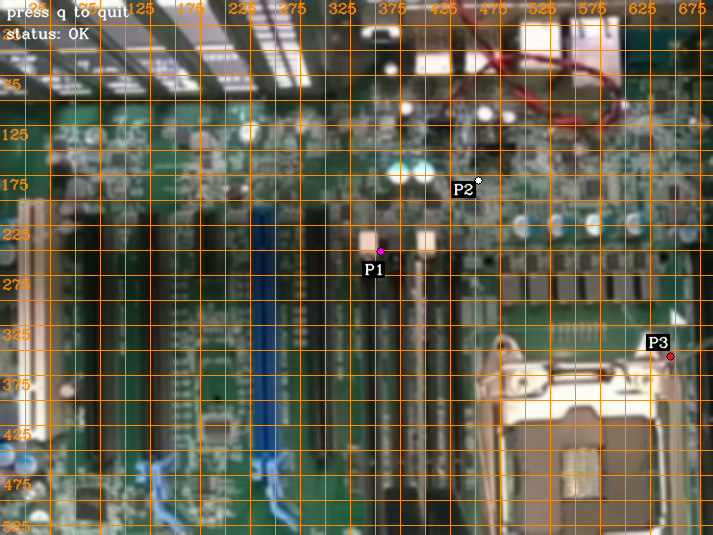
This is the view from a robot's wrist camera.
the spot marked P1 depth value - 10 inches
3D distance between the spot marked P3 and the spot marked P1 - 5 inches
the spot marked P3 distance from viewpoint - 10 inches
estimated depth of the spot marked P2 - 10 inches
